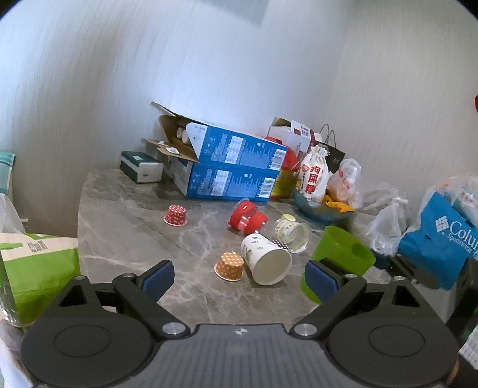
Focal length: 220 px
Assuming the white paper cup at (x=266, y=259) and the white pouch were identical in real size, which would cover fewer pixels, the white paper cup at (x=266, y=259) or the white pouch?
The white pouch.
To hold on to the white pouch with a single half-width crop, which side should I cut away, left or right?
Left.
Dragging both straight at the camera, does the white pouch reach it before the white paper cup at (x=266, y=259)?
No.
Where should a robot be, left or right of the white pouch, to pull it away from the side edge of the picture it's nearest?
Left.
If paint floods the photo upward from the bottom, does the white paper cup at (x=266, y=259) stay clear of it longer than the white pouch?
No.
